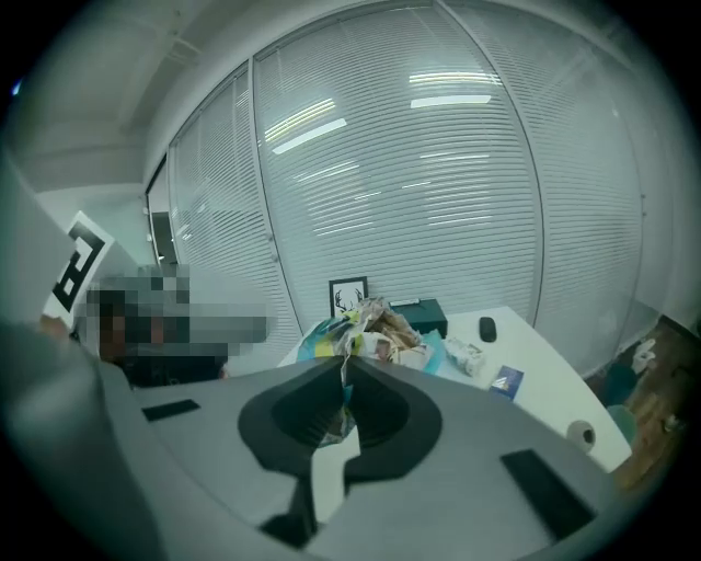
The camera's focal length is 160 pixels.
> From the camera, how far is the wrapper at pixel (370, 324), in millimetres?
122
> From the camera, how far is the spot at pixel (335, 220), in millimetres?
592
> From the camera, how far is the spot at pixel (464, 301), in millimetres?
542
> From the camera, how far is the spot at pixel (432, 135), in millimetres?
420
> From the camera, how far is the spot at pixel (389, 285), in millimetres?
604
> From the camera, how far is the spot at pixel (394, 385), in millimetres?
67
